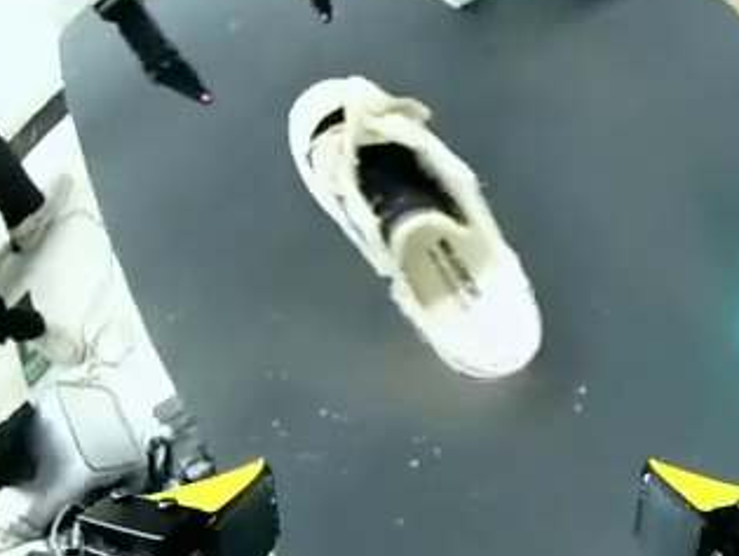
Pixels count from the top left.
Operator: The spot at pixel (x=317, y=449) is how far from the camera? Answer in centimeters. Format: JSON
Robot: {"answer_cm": 35}
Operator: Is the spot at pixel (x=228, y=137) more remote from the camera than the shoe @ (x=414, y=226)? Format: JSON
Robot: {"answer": true}
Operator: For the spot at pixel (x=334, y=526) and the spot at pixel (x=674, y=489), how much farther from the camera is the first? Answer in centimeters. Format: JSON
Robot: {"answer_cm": 26}
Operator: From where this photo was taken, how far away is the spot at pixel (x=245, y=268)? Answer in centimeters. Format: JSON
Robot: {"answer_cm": 40}
